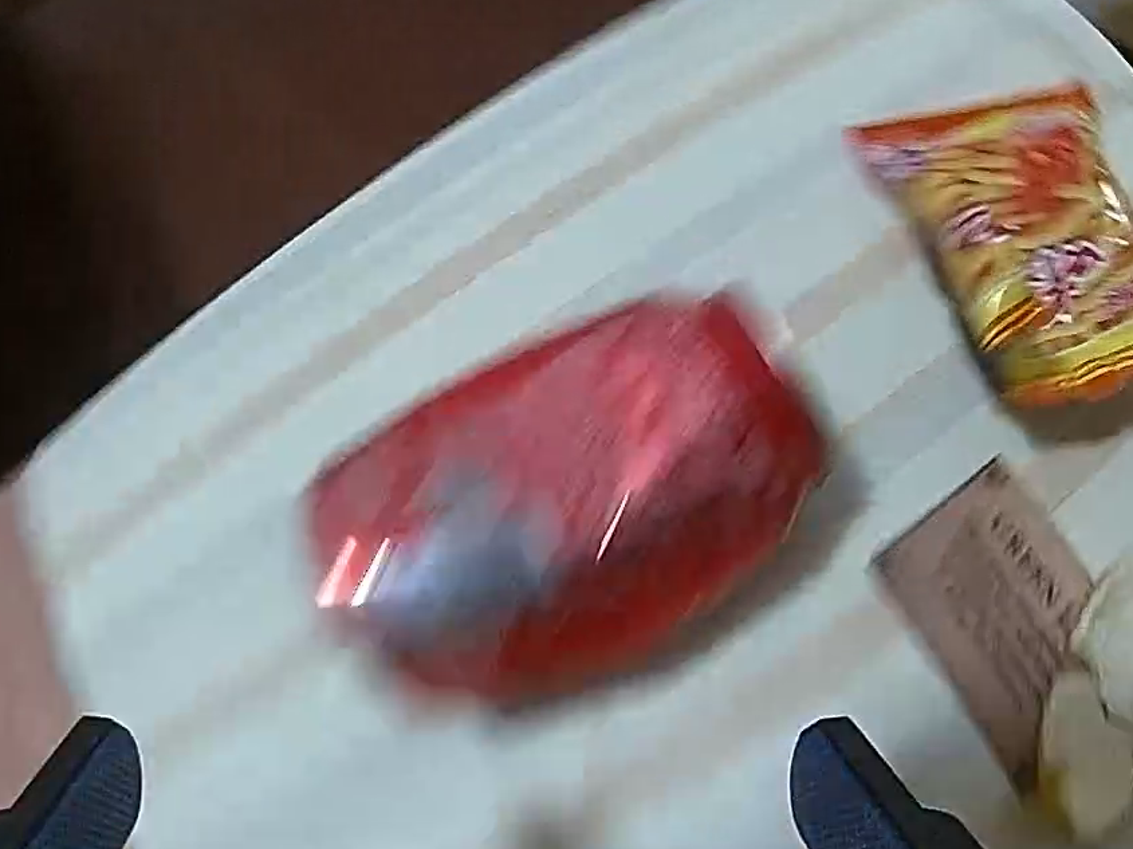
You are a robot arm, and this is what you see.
Q: For the crushed red can near <570, 503>, the stationary target, which direction must the brown paper slip near <983, 606> be moved horizontally in the image?
A: Left.
Q: Picture-wise, does getting the crushed red can near <570, 503> to the orange snack wrapper near <1039, 235> require moving it down or up?
A: Up.
Q: In terms of the image's left and right, which way does the crushed red can near <570, 503> go to reach the crumpled white tissue near <1112, 663>?
A: Right.
Q: The crushed red can near <570, 503> is where the orange snack wrapper near <1039, 235> has to end up. Which way does it move, left or right?
A: Left.
Q: Estimate the width of the crushed red can near <570, 503>: is it below 4.1 centimeters? (yes/no)
A: No.
